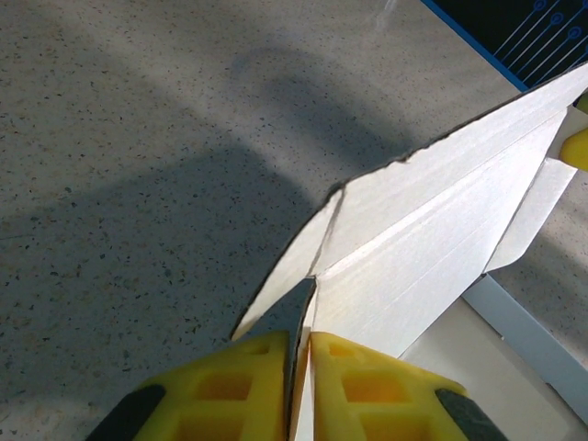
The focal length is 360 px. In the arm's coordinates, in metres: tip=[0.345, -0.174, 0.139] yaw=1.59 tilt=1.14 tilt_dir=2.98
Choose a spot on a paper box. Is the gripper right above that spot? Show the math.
Paper box: at (433, 247)
Going straight down, the gripper lands at: (298, 351)
Error right in the picture ≈ 0.062 m
Error up in the picture ≈ 0.050 m
Picture right, in the arm's axes = (cos(yaw), sin(yaw)) = (cos(1.59), sin(1.59)) = (-0.019, 1.000)
Picture up, in the arm's axes = (-sin(yaw), cos(yaw)) = (-1.000, -0.019)
Move = error right × picture right + error up × picture up = 0.062 × (-0.019, 1.000) + 0.050 × (-1.000, -0.019) = (-0.051, 0.061) m
Target = tip + move = (0.345, -0.174) + (-0.051, 0.061) = (0.294, -0.113) m
Length of the move = √((-0.051)² + 0.061²) = 0.080 m
Lined up (within 0.02 m)? 0.080 ≥ 0.02, so no
